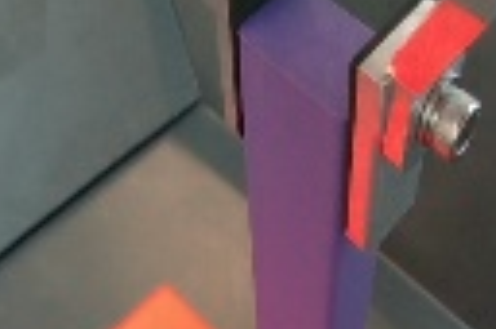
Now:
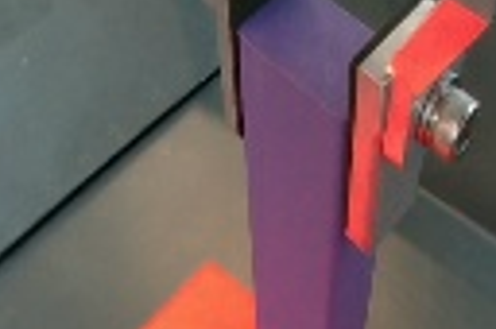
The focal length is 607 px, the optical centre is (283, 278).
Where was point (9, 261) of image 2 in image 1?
[0, 265]
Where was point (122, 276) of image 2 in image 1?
[95, 286]
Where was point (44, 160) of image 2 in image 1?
[33, 180]
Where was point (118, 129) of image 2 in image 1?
[98, 156]
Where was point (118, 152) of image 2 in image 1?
[97, 176]
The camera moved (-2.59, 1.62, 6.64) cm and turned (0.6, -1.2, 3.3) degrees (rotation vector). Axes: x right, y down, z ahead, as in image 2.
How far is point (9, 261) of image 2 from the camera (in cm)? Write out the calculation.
Same point in image 1: (0, 265)
Lens distortion: small
Without the rotation = (0, 265) rotated by (-0.6, 1.2, -3.3) degrees = (15, 287)
Parallax in y = 287 - 261 = 26 px
Pixels from centre = 287 - 278 = 9 px
Depth = (focal length · move down - pixels from centre · move ahead) / parallax = (607 · 1.62 - 9 · 6.64) / 26 = (983.34 - 59.76) / 26 = 923.58 / 26 = 35.5 cm
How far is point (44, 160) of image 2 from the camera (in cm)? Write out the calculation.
Same point in image 1: (33, 180)
Lens distortion: small, but non-square pixels can throw off triangulation
Depth ≈ 37.7 cm
